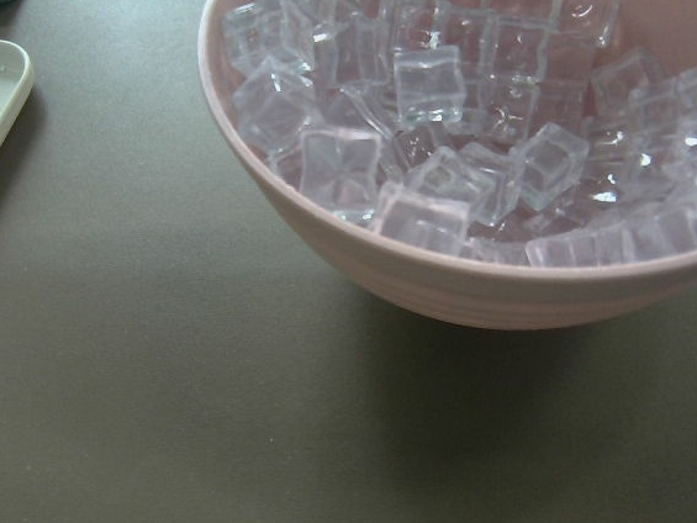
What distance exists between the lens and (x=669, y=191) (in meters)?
0.188

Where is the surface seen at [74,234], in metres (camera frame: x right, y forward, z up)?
(-0.127, 0.266, 0.012)

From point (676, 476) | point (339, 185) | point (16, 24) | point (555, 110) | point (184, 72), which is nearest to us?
point (339, 185)

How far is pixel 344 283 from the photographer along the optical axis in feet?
0.795

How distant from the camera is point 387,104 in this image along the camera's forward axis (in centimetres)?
21.7

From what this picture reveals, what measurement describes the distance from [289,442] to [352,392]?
0.097ft

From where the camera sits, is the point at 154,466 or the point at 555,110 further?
the point at 555,110

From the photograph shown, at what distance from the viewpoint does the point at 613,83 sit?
0.766 feet

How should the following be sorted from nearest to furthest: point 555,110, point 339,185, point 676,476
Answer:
point 339,185 → point 676,476 → point 555,110

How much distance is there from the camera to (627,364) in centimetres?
21.5

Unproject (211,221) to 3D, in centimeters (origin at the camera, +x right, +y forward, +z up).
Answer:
(-6.3, 26.4, 1.8)

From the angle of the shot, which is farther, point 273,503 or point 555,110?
point 555,110

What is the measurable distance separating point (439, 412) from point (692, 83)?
0.493ft

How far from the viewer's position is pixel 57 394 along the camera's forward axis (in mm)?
225

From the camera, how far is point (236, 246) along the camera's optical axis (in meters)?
0.256

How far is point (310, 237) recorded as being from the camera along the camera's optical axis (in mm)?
163

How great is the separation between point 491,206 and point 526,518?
4.24 inches

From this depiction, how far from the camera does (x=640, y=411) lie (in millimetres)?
206

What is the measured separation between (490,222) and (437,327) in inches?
1.87

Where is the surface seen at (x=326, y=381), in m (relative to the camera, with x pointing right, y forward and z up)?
(-0.009, 0.220, -0.046)

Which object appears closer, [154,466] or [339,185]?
[339,185]

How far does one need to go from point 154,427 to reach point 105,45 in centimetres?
23.6

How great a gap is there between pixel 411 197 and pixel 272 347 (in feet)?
0.327
